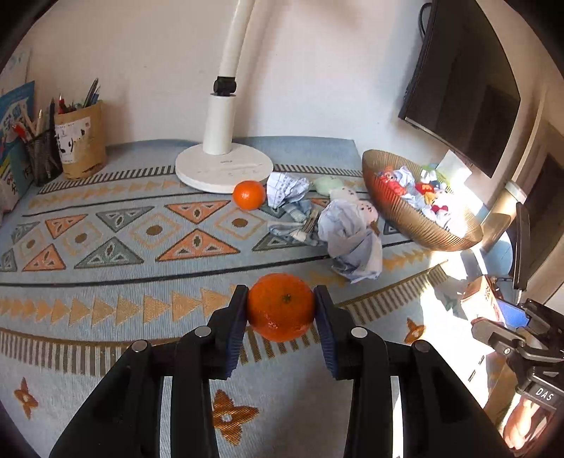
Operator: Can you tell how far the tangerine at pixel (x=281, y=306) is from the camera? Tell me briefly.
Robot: Roughly 0.100 m.
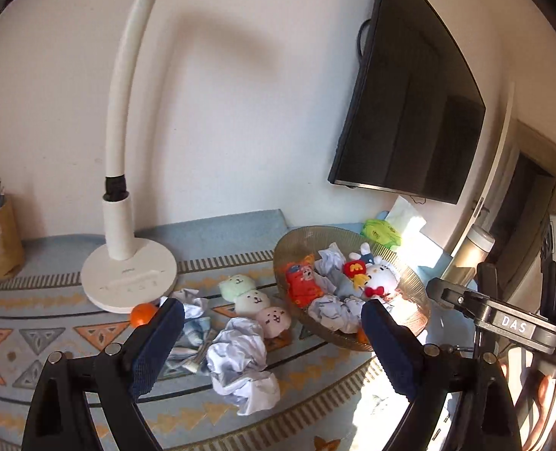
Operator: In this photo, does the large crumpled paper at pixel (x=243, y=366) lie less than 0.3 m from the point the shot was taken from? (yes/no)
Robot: yes
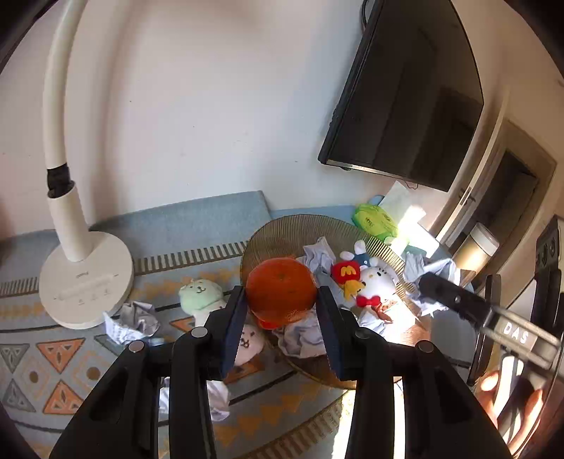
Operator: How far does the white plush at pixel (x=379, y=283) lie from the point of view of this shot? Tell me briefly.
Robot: Close to 0.256 m.
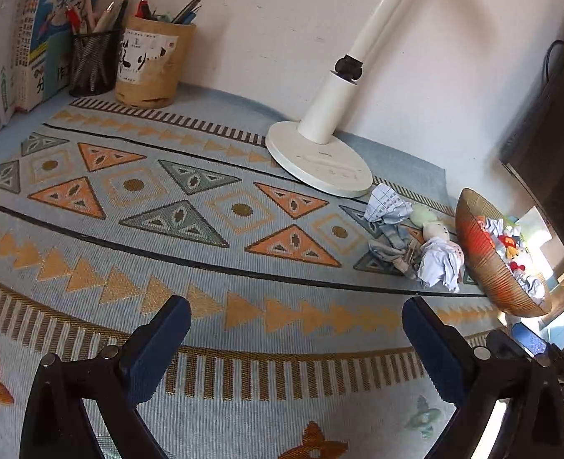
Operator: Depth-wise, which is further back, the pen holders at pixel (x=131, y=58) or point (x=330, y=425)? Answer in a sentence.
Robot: That's the pen holders at pixel (x=131, y=58).
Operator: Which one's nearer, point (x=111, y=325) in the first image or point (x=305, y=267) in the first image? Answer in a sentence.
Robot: I'd say point (x=111, y=325) in the first image.
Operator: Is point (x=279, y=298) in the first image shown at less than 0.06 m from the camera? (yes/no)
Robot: no
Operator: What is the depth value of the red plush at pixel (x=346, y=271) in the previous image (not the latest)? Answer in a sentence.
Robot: It's 0.269 m away.
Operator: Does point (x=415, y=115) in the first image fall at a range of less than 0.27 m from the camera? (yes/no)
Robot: no
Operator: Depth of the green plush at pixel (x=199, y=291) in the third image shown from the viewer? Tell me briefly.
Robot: About 0.228 m.
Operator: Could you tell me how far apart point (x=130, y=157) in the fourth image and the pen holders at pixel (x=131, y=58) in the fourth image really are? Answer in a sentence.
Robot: My estimate is 0.144 m.
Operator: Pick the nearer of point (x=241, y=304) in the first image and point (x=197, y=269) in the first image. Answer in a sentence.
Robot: That's point (x=241, y=304) in the first image.
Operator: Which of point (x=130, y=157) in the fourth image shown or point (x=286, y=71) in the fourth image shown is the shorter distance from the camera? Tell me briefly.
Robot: Should be point (x=130, y=157) in the fourth image shown.
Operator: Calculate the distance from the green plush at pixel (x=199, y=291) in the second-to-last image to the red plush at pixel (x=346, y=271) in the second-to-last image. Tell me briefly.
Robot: Roughly 0.182 m in a straight line.
